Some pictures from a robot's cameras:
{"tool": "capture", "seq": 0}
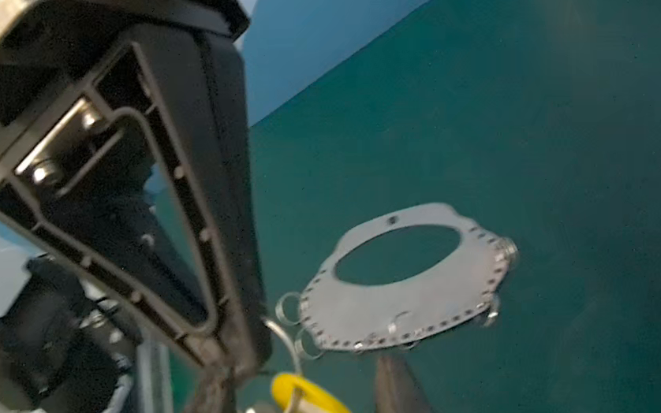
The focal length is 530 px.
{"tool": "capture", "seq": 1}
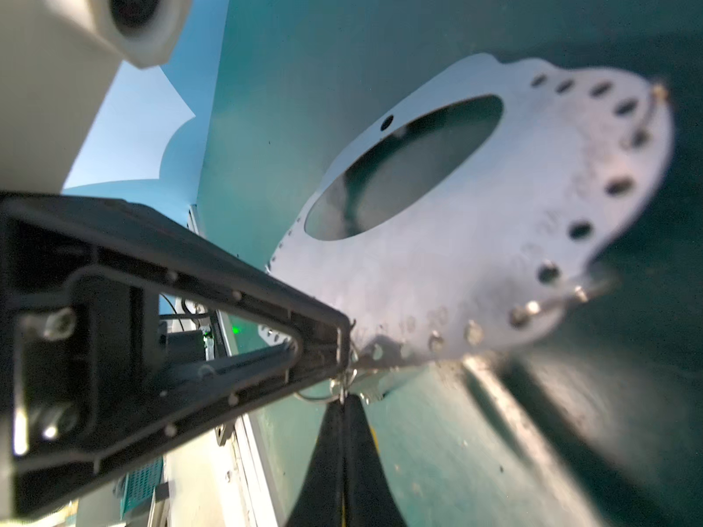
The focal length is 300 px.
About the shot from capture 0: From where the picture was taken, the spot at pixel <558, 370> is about 36.0 centimeters away.
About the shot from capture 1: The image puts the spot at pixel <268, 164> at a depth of 26.9 centimeters.
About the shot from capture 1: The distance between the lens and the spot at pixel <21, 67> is 5.8 centimeters.
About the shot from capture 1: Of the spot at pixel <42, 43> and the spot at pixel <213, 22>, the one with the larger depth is the spot at pixel <213, 22>.
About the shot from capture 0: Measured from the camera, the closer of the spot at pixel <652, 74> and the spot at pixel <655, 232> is the spot at pixel <655, 232>.
